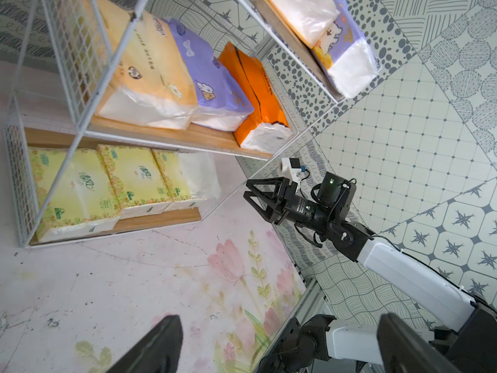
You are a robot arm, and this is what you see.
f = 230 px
### Does the gripper move away from the purple pack located at (224, 103) when it travels right?
yes

### is the bright orange pack within 1.4 cm of the gripper axis?
no

